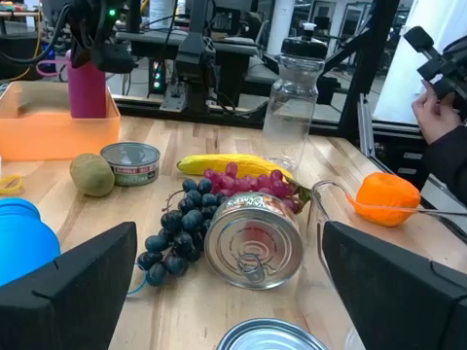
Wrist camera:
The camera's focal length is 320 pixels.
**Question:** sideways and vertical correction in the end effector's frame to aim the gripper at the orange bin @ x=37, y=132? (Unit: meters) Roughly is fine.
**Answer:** 0.25 m left; 0.04 m down

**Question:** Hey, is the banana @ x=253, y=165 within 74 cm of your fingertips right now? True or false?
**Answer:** true

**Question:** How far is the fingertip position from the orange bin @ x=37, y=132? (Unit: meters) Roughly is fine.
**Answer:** approx. 0.44 m

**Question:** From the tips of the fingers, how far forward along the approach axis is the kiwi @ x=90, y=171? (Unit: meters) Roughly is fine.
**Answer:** approx. 0.27 m

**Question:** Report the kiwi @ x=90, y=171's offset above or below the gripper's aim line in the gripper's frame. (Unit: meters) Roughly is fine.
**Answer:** 0.07 m down

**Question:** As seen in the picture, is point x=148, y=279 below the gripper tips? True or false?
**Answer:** true

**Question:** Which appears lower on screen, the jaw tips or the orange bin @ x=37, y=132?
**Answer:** the jaw tips

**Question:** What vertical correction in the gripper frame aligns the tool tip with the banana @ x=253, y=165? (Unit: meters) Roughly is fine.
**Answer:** 0.09 m down

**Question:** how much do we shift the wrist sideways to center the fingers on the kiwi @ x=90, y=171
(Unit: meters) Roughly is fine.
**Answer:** 0.15 m left

